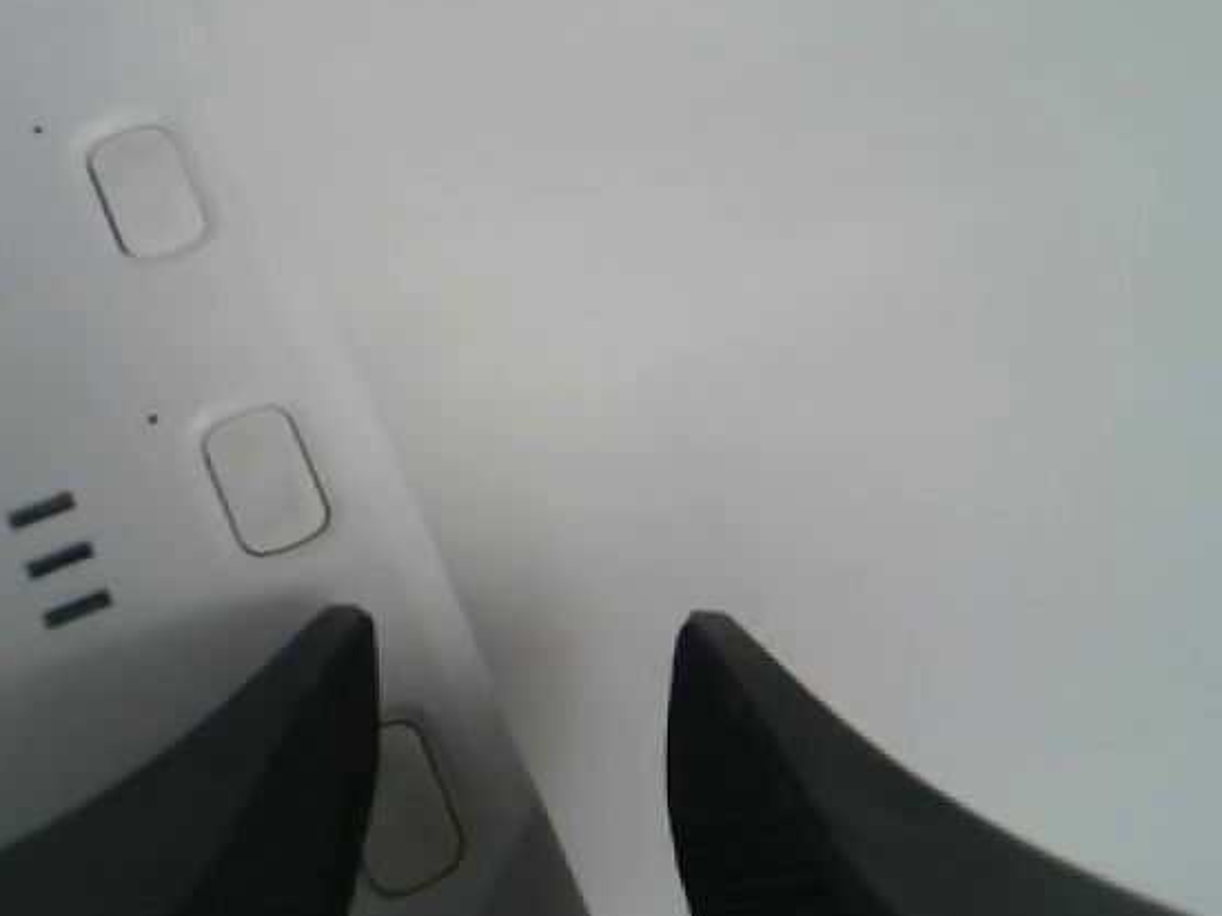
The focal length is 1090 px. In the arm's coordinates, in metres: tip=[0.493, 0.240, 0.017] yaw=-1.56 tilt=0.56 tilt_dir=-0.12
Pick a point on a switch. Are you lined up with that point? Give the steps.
Switch: pixel (140, 171)
Spot straight below the gripper: (513, 742)
Gap right in the image ≈ -0.049 m
Gap up in the image ≈ 0.072 m
Image right, in the arm's axes = (cos(yaw), sin(yaw)) = (cos(-1.56), sin(-1.56)) = (0.011, -1.000)
Image up, in the arm's axes = (-sin(yaw), cos(yaw)) = (1.000, 0.011)
Move = gap right × image right + gap up × image up = -0.049 × (0.011, -1.000) + 0.072 × (1.000, 0.011) = (0.071, 0.050) m
New position = tip + move = (0.493, 0.240) + (0.071, 0.050) = (0.564, 0.290) m
Length of the move = √(0.071² + 0.050²) = 0.087 m
Lined up (within 0.02 m)? 0.087 ≥ 0.02, so no
